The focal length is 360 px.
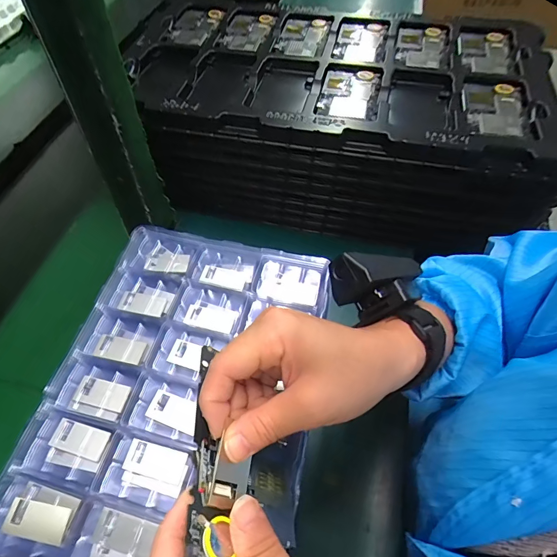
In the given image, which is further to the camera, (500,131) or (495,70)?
(495,70)

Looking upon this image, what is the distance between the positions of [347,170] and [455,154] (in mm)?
110

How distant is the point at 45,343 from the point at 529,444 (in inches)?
20.35

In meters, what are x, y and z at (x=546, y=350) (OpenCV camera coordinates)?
(0.174, 0.049, 0.251)

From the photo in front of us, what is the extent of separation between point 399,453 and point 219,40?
600 millimetres

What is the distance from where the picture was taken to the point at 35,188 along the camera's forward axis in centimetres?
73.1

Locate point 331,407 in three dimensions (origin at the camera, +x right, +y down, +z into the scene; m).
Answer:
(0.026, 0.066, 0.181)

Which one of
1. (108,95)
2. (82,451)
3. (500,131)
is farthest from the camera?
(500,131)

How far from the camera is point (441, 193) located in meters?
0.44

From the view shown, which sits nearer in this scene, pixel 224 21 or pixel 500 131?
pixel 500 131

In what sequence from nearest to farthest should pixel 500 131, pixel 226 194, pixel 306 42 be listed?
pixel 500 131, pixel 226 194, pixel 306 42

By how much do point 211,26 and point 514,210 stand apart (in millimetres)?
510

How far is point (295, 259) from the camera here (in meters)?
0.35

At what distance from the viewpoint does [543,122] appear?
0.44m

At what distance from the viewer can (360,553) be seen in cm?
30.1

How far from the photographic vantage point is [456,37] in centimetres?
56.6

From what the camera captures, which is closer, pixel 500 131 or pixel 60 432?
pixel 60 432

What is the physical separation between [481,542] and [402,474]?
14.7 centimetres

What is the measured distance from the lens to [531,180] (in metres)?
0.41

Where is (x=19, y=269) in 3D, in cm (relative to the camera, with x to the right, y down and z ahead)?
(-60.4, -1.8, 79.0)

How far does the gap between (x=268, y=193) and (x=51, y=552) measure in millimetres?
430

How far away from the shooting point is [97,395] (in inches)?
10.75

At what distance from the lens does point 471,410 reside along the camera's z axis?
0.24 metres
